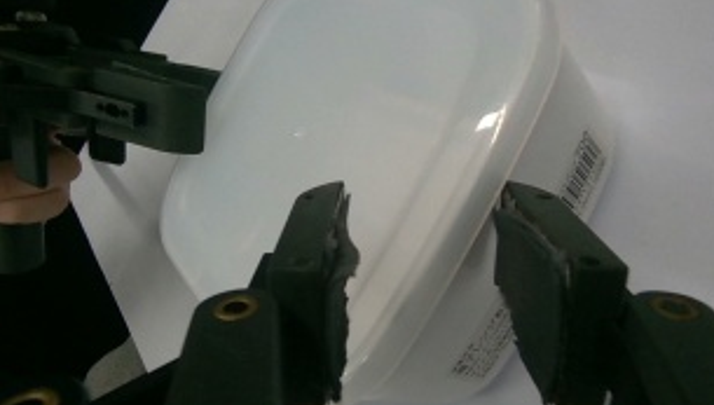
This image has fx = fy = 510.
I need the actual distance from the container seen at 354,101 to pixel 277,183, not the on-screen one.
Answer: 3.3 centimeters
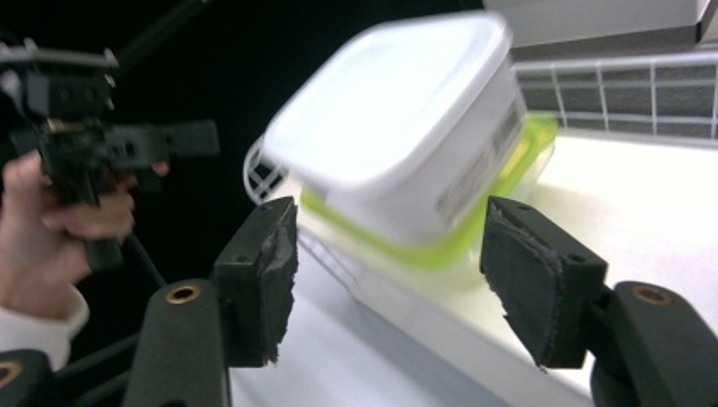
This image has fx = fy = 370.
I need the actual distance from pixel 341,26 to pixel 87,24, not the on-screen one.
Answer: 70.4 centimeters
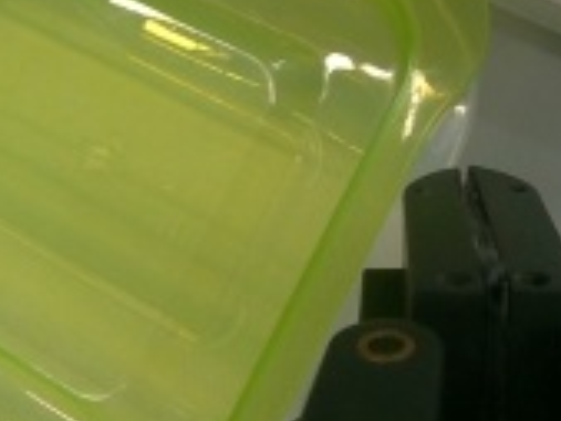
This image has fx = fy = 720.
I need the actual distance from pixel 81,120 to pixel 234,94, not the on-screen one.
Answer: 3.8 centimeters
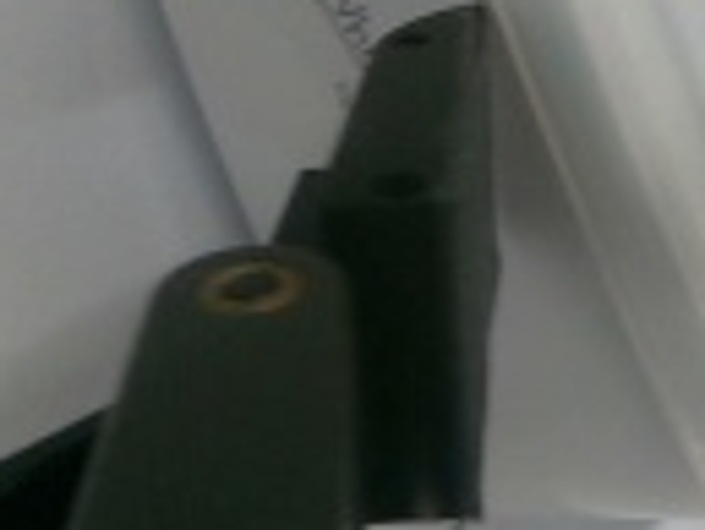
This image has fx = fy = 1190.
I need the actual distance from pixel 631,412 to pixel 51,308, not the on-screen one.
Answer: 6.3 centimeters
